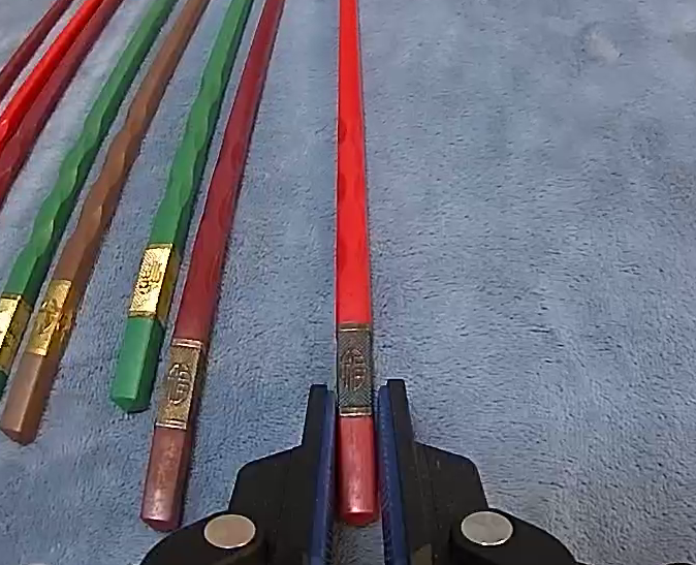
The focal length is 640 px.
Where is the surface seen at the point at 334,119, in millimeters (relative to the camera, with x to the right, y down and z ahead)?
(-4, -44, 168)

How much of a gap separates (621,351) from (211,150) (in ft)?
0.378

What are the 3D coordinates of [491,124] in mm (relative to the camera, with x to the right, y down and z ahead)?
(37, -41, 160)

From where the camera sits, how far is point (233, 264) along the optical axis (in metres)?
0.148

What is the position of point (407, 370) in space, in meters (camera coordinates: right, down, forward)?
(0.012, 0.018, 0.129)

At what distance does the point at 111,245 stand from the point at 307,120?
62mm

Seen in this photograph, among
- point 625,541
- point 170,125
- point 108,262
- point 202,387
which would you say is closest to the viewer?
point 625,541

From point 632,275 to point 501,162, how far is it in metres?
0.043

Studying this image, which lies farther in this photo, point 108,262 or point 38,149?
point 38,149

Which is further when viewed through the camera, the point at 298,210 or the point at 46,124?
the point at 46,124

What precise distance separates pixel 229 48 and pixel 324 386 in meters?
0.118

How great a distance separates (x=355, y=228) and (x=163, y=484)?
0.070 metres

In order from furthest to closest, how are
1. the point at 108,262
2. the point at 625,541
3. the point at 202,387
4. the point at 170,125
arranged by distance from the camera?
1. the point at 170,125
2. the point at 108,262
3. the point at 202,387
4. the point at 625,541

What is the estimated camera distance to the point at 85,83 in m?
0.193

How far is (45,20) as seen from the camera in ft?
0.701

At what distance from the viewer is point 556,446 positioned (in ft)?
0.381

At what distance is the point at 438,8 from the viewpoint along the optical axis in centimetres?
18.8

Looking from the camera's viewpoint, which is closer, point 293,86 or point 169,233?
point 169,233

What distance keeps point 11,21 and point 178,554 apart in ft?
0.787

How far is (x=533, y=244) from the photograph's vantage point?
14.0cm

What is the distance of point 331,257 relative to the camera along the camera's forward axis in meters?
0.145

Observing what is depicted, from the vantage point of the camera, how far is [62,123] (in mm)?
184

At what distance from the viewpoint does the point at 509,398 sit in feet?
0.403
